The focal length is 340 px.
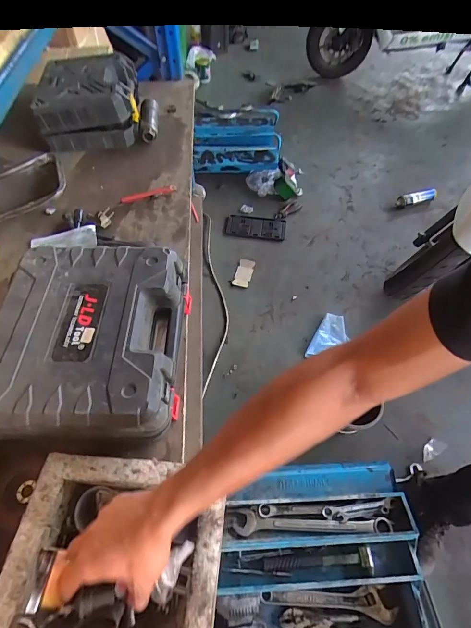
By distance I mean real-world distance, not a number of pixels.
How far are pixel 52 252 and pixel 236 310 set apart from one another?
2.621 ft

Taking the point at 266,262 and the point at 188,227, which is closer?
the point at 188,227

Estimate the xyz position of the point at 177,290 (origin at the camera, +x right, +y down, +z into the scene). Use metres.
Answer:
(-0.101, -0.041, 0.588)

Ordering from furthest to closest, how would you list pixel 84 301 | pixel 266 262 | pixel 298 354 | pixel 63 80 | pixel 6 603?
pixel 266 262 → pixel 298 354 → pixel 63 80 → pixel 84 301 → pixel 6 603

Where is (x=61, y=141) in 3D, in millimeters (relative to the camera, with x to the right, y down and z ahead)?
(-426, -425, 836)

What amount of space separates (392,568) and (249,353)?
72.1 cm

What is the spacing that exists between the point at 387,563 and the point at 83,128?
1298mm

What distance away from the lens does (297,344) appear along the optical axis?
1.295 meters

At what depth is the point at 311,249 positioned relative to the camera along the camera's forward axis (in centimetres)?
155.5

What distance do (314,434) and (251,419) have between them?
64 mm

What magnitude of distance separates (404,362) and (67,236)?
68.3 cm

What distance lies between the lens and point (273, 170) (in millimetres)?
1634

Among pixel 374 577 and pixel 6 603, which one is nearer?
pixel 6 603

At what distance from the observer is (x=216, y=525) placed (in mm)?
414

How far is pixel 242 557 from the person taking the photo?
843mm

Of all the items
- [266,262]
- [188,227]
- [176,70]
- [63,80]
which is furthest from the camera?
[266,262]

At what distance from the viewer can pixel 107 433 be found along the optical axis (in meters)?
0.467

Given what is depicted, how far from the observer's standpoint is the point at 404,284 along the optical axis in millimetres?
1177

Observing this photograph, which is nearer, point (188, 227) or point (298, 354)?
point (188, 227)

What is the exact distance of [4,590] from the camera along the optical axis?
37.4 centimetres

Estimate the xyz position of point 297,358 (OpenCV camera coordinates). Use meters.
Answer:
(0.231, 0.164, 1.263)

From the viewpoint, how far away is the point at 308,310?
1367mm

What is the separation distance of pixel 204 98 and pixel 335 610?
2190 mm
